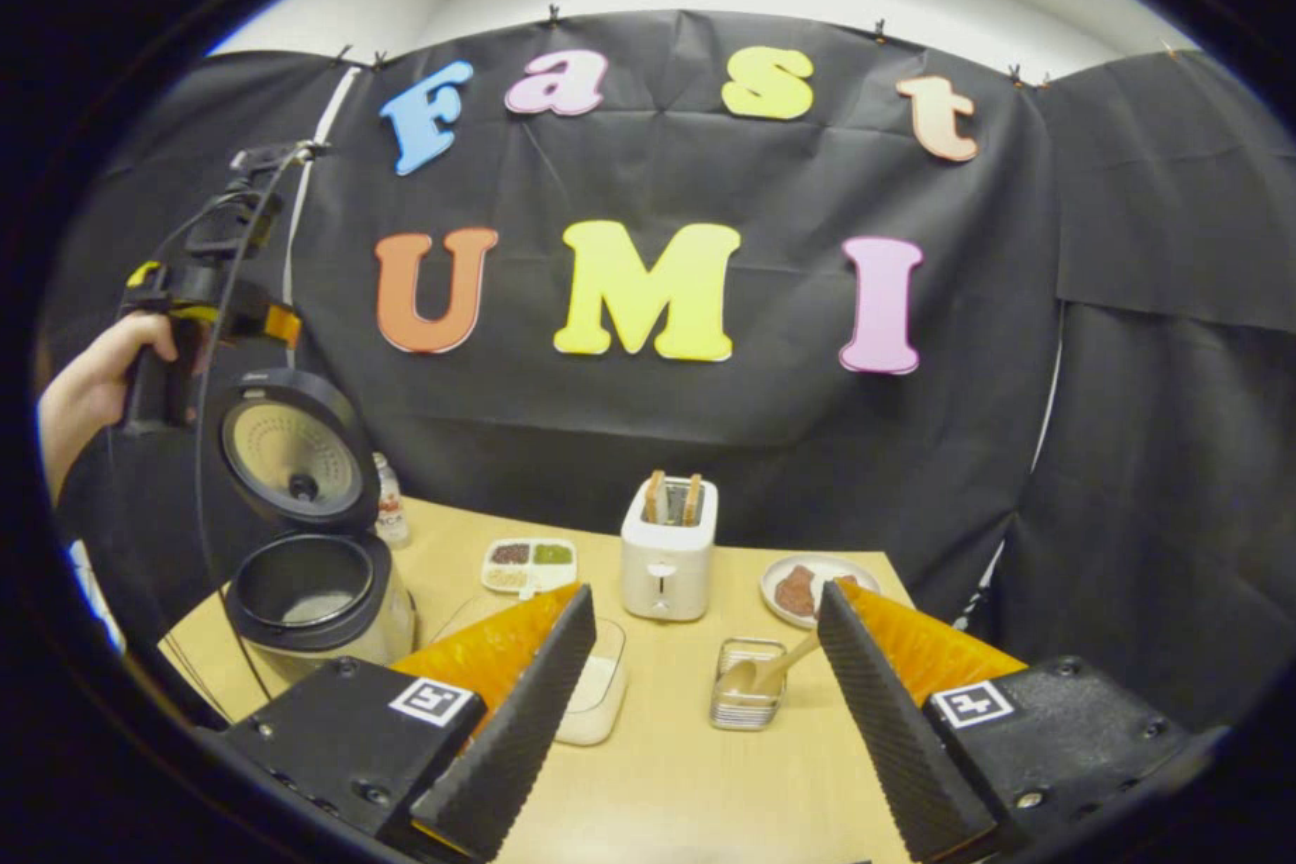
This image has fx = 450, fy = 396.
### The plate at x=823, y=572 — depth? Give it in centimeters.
73.2 cm

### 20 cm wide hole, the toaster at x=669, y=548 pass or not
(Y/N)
Y

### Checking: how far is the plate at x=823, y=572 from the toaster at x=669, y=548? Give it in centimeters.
32.4 cm

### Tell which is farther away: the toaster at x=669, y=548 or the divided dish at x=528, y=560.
the divided dish

